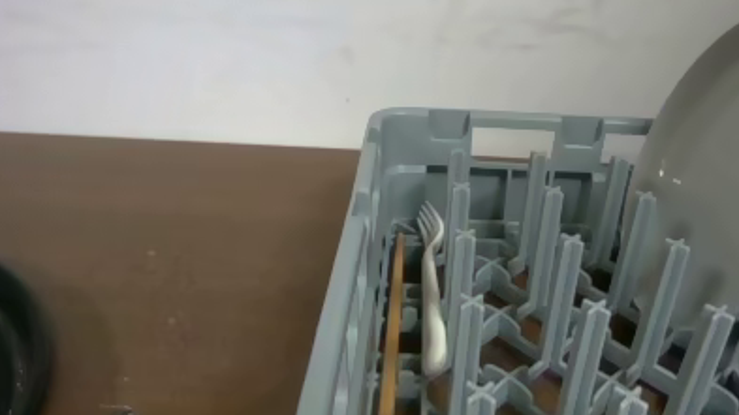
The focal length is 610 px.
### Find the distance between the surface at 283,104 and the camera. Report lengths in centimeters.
61.8 centimeters from the camera.

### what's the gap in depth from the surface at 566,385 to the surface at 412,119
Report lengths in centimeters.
About 17.2 centimeters further away.

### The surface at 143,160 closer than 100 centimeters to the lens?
yes

